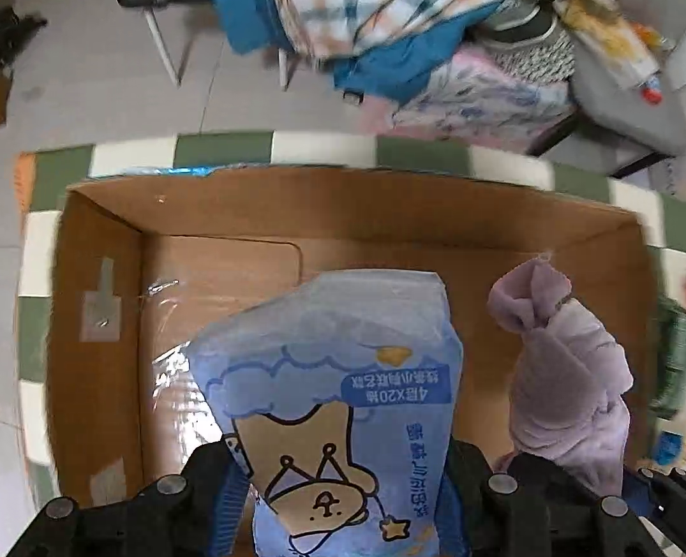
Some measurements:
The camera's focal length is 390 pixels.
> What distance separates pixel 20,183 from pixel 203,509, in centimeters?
39 cm
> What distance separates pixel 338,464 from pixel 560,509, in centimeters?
5 cm
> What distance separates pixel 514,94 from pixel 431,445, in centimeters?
88 cm
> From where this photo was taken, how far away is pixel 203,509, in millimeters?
70 mm
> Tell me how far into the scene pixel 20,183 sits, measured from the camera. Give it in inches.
11 in
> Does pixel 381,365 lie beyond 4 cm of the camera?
yes
